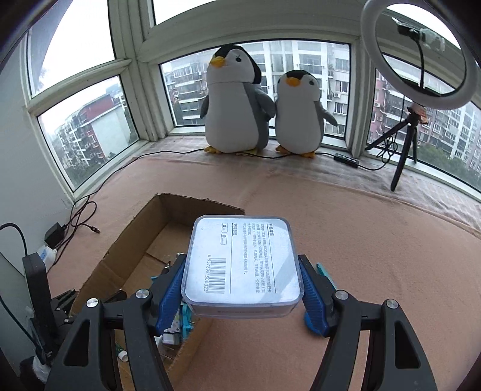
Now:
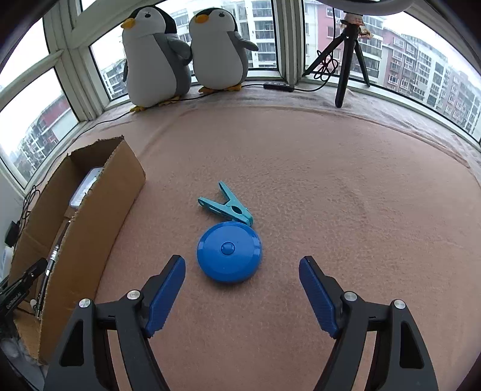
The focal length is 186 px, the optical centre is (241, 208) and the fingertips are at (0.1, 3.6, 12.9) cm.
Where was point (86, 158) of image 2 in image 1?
[175, 204]
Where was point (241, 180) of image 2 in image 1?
[329, 262]
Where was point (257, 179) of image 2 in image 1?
[340, 262]
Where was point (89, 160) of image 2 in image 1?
[177, 205]
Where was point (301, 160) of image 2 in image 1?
[367, 247]
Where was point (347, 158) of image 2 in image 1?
[396, 247]
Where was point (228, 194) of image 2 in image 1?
[328, 278]
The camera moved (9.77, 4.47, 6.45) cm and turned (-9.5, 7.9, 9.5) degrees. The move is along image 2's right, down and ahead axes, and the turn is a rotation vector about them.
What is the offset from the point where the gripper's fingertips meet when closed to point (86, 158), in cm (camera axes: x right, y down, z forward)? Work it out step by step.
Match in image 1: (175, 204)
Lens distortion: too large to triangulate
Depth by eye ≈ 20.0 cm
Right of the camera ≈ -23.4 cm
Down from the camera ≈ -7.5 cm
Offset = (right, down, depth) - fingertips = (-23.4, -7.5, 20.0) - (0.1, 3.6, 12.9) = (-23.5, -11.1, 7.1) cm
Between the fingers? no
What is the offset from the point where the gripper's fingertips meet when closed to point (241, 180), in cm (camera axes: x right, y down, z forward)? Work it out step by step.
Match in image 1: (329, 262)
Lens distortion: too large to triangulate
Depth by eye ≈ 19.2 cm
Right of the camera = (x - centre x) · depth / focal length = (241 - 241) · 19.2 / 186 = 0.0 cm
Down from the camera = (y - centre y) · depth / focal length = (180 - 208) · 19.2 / 186 = -2.9 cm
Offset = (right, down, depth) - fingertips = (0.0, -2.9, 19.2) - (0.1, 3.6, 12.9) = (-0.1, -6.5, 6.3) cm
Between the fingers? no
